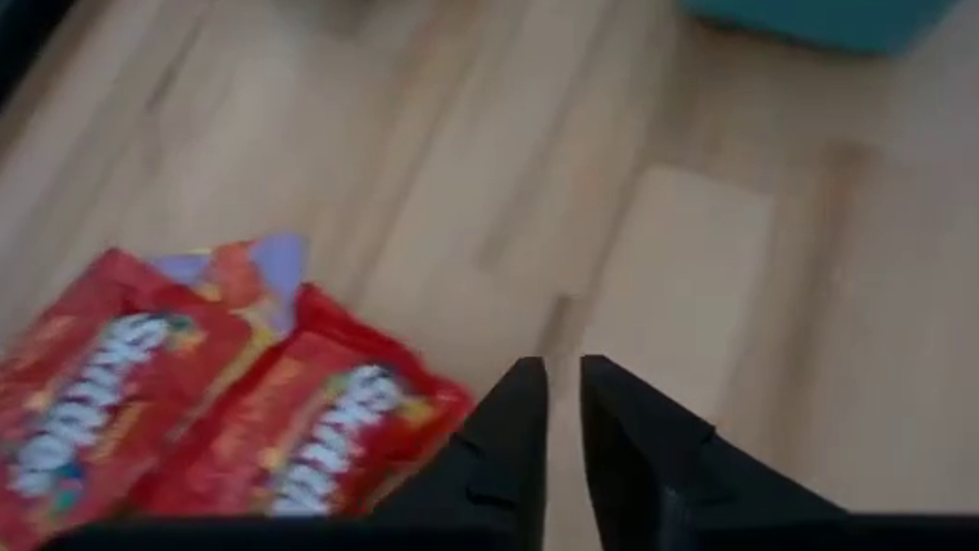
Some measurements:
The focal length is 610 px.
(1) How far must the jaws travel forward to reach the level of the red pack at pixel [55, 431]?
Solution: 2.0in
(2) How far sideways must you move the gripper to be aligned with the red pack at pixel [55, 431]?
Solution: 5.4in left
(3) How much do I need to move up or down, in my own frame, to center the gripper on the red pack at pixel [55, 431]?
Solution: 1.8in down
